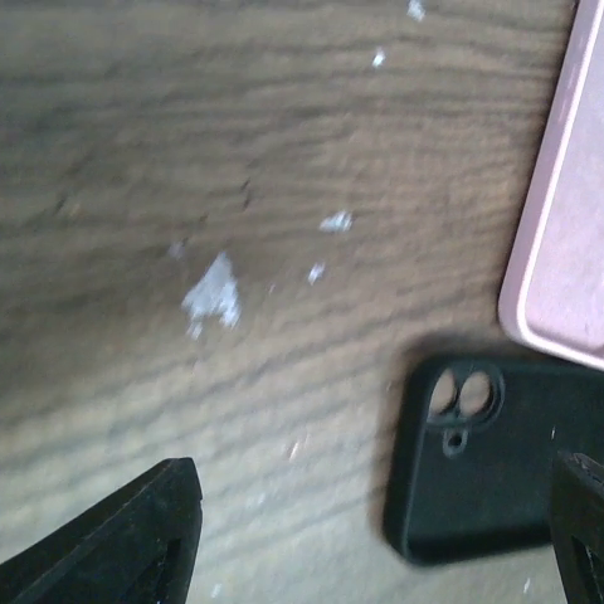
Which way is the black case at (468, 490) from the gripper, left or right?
right
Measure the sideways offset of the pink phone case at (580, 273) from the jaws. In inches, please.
right by 3.4 in
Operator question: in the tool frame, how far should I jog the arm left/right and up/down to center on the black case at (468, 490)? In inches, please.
right by 1.4 in, then down by 2.8 in
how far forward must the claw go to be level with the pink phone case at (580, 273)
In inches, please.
around 4.8 in
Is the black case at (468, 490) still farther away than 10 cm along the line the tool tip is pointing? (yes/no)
no
